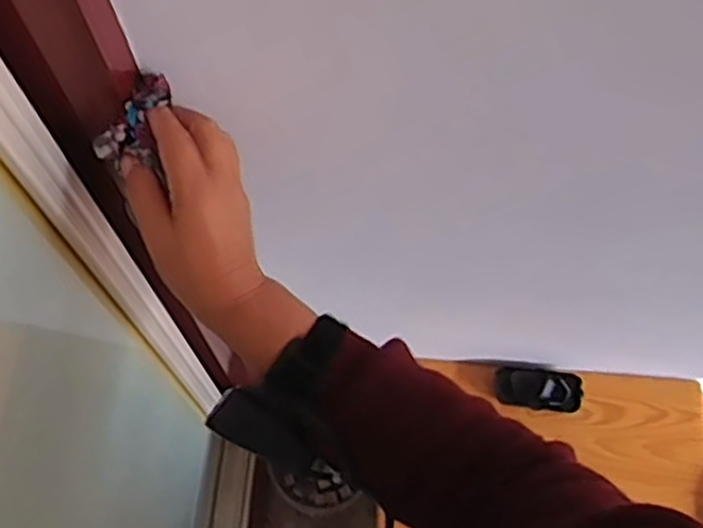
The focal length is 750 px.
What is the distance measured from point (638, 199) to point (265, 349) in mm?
431

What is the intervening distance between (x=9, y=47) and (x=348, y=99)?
40.3 cm

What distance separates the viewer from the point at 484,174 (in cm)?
77.5

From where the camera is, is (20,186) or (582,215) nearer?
(20,186)

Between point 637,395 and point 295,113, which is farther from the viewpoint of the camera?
point 637,395

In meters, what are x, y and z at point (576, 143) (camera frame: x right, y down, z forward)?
(0.204, -0.110, 0.691)

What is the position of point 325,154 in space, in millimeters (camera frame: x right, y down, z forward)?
(-28, -120, 831)

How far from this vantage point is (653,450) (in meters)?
0.986

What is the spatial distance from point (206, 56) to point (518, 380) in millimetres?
579

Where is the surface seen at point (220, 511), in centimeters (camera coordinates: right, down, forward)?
(-21.4, 40.5, 122.7)

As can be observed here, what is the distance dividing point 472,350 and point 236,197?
23.21 inches

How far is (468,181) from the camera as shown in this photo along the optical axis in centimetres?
79.3

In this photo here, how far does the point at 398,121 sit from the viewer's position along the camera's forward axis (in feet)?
2.519

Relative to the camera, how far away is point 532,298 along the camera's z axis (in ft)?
2.988

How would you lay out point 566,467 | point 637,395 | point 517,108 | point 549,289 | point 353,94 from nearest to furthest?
1. point 566,467
2. point 517,108
3. point 353,94
4. point 549,289
5. point 637,395

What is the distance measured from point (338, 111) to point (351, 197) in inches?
4.62

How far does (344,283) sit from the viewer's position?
3.119ft

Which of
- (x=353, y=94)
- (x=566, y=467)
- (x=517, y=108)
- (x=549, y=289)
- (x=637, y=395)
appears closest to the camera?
(x=566, y=467)

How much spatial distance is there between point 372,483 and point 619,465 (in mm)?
624

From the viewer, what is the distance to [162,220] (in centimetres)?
46.7

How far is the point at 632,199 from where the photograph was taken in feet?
2.397

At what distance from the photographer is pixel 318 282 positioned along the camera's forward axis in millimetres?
960
